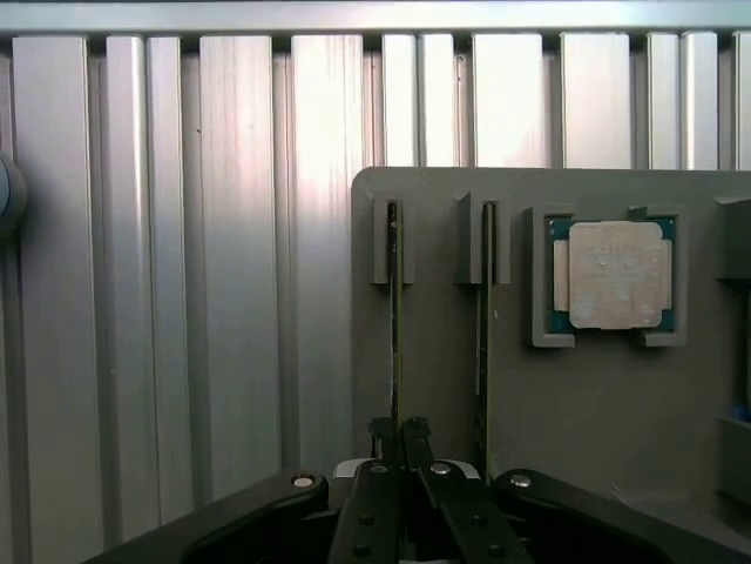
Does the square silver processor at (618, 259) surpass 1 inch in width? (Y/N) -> Y
